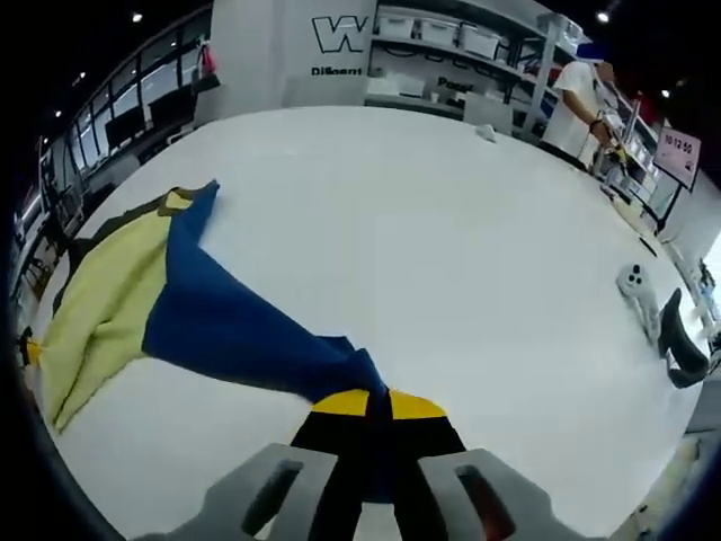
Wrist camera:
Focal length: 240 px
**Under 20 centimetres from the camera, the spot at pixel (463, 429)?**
yes

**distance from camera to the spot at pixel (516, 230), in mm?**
212 millimetres

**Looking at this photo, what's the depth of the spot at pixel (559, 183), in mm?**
272 millimetres

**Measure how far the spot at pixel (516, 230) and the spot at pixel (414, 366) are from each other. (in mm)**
177 millimetres

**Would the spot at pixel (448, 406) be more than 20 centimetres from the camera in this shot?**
no

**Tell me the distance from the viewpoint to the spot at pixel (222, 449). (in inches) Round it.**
4 inches

